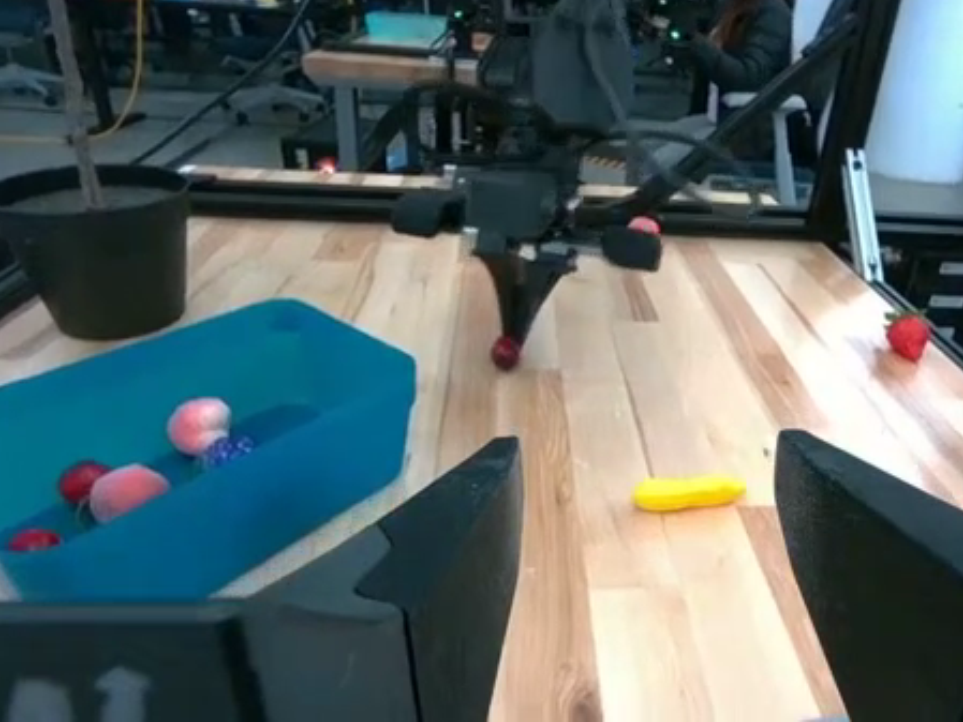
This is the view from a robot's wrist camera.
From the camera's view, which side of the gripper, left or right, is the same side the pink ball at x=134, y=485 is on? Left
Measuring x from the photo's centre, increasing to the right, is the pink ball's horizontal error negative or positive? Negative
